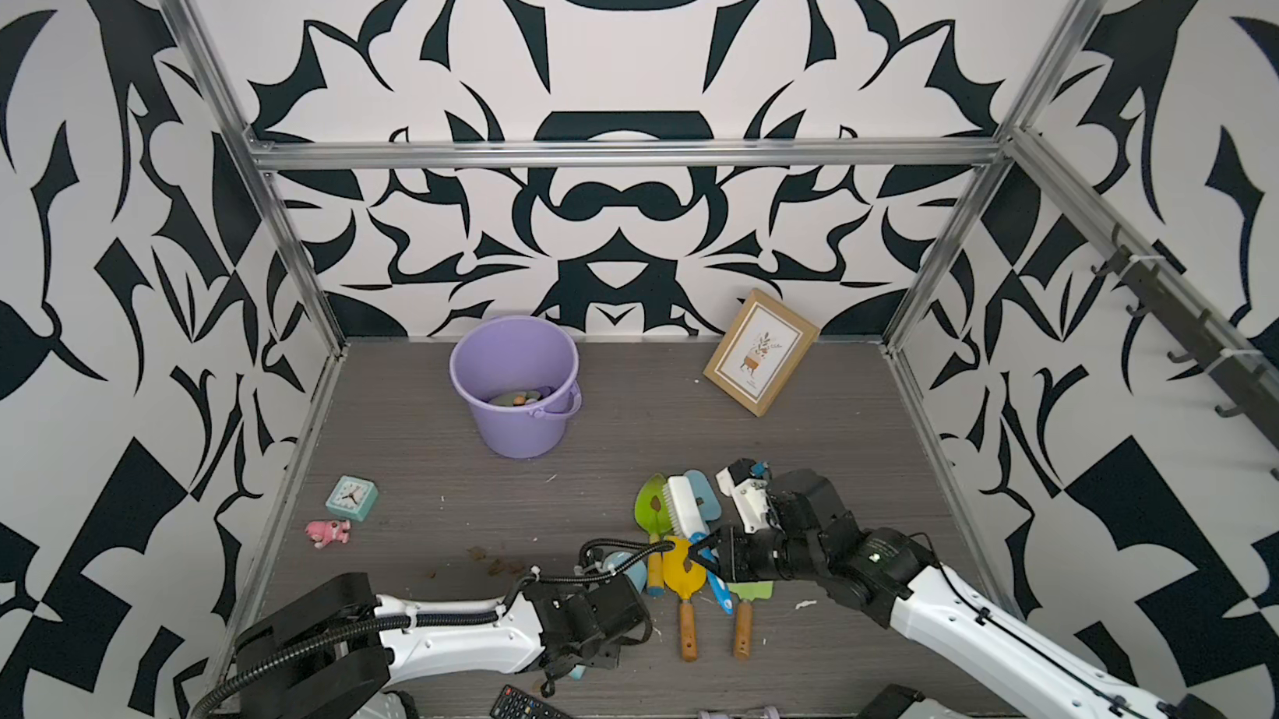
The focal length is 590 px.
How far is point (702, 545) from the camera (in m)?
0.76
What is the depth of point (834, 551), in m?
0.60
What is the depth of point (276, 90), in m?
0.88
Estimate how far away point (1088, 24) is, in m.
0.79
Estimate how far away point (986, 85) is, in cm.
88.0
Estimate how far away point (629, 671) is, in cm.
82.5
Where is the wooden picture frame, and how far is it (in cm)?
(761, 347), 109.2 cm
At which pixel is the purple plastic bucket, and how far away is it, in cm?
(519, 385), 111.7 cm
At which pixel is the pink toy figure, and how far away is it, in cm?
(320, 534), 93.1 cm
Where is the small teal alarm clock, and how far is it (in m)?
(355, 498), 0.973 m
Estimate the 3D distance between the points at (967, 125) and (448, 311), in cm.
96.2
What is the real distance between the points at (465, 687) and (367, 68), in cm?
89.0
